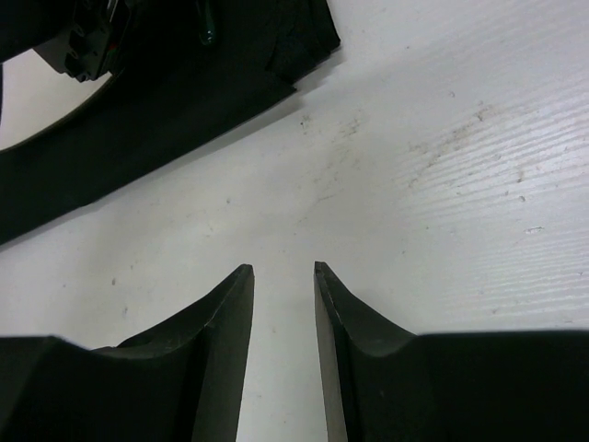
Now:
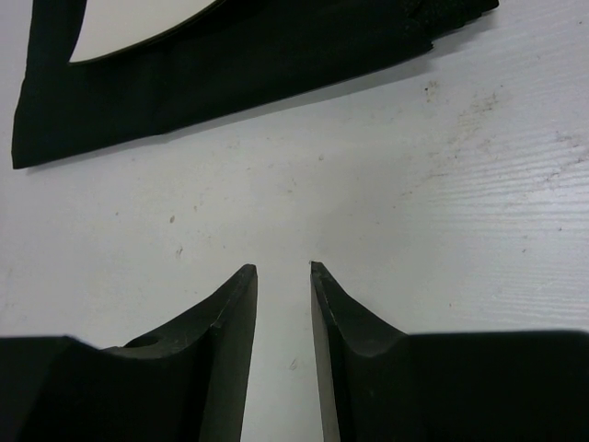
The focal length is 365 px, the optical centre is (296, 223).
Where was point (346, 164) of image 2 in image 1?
[249, 202]
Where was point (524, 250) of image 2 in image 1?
[403, 252]
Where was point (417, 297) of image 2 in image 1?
hidden
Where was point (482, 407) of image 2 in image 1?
on the gripper
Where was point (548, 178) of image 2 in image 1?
[410, 184]
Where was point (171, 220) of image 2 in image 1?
[113, 282]
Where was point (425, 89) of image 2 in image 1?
[301, 124]
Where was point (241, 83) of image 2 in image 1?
[147, 146]
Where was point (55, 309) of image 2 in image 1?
hidden
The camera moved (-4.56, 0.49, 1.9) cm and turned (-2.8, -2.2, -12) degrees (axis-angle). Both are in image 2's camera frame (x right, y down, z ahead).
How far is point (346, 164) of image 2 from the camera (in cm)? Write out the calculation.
Match in image 1: (249, 202)
Lens distortion: small
Without the rotation = (249, 202) rotated by (2.8, 2.2, 12) degrees = (270, 176)
Shift in x = 270 - 346 = -76 px
Pixels from centre = 270 - 296 = -26 px
Depth = (focal length · move right - pixels from centre · move ahead) / shift = (365 · (-4.56) - (-26) · 1.9) / (-76) = (-1664.4 - (-49.4)) / (-76) = -1615 / (-76) = 21.2 cm
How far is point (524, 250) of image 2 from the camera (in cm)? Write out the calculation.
Match in image 1: (403, 252)
Lens distortion: small
Without the rotation = (403, 252) rotated by (2.8, 2.2, 12) degrees = (411, 258)
Shift in x = 411 - 524 = -113 px
Pixels from centre = 411 - 296 = 115 px
Depth = (focal length · move right - pixels from centre · move ahead) / shift = (365 · (-4.56) - 115 · 1.9) / (-113) = (-1664.4 - 218.5) / (-113) = -1882.9 / (-113) = 16.7 cm
